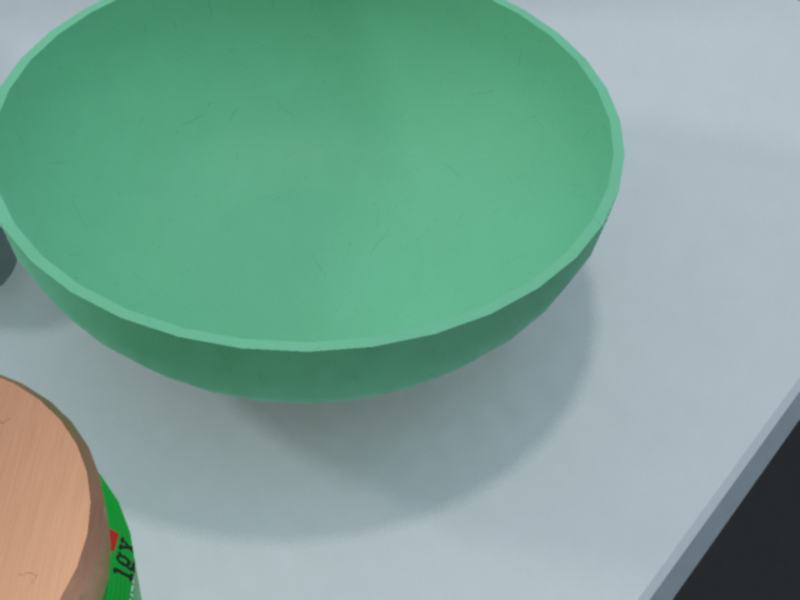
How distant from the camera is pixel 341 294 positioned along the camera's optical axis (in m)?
0.404

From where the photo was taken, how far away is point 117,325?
12.74 inches

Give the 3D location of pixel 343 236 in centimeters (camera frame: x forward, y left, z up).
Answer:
(42.3, 1.8, 2.0)

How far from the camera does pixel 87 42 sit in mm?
413

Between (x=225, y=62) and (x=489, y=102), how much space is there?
88 millimetres

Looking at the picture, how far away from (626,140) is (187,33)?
6.03 inches

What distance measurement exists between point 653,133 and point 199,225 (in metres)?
0.162

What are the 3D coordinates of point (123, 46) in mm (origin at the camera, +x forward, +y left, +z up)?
(424, 86, 79)

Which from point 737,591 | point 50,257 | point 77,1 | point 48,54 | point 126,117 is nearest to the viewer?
point 50,257

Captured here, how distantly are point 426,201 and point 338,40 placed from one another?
0.207 ft

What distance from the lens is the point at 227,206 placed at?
1.413 ft

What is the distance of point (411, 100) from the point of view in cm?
44.6

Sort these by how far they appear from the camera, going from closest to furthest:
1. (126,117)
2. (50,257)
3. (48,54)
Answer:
(50,257) < (48,54) < (126,117)

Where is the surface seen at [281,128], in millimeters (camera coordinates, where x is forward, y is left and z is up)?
(448, 39, 57)

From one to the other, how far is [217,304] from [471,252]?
0.079m

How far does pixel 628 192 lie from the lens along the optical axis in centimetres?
44.9

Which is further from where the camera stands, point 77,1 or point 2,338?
point 77,1

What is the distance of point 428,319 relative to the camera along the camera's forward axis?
1.300 ft

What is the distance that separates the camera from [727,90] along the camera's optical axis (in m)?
0.493

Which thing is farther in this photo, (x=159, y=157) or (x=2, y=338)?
(x=159, y=157)

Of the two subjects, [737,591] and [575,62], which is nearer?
[575,62]

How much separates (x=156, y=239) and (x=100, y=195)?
21 mm

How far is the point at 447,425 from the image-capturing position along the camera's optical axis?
375 millimetres
